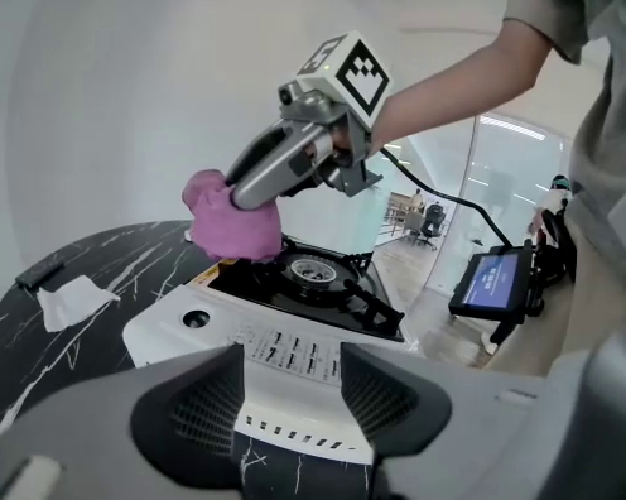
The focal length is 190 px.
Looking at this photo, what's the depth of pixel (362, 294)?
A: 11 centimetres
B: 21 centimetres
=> B
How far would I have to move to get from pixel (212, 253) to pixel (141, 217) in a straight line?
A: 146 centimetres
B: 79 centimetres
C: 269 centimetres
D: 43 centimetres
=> B
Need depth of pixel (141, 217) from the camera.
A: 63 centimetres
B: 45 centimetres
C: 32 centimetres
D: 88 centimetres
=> A
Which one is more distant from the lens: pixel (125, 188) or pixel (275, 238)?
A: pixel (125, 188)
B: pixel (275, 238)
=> A
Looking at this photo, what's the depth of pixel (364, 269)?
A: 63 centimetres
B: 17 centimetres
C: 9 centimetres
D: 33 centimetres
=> D
